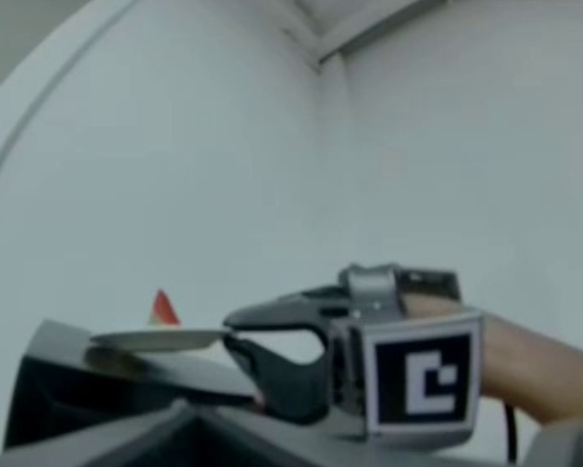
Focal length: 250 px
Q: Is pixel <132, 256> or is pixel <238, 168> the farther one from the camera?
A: Pixel <238, 168>
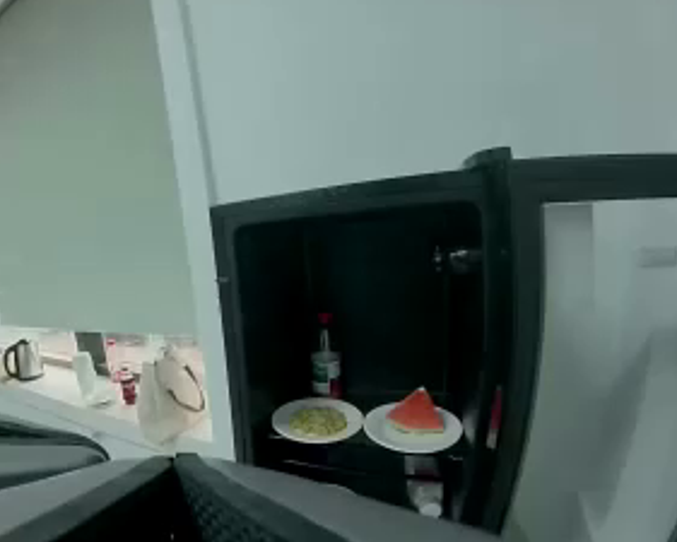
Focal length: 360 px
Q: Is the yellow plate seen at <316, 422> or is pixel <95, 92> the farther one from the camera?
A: Pixel <95, 92>
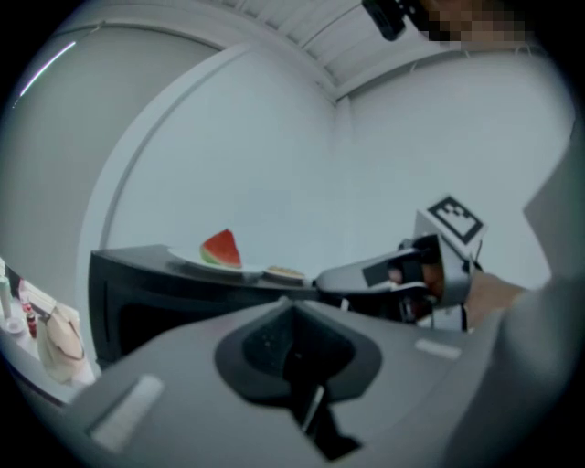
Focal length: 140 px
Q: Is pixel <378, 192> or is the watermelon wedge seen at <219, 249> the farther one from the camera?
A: Pixel <378, 192>
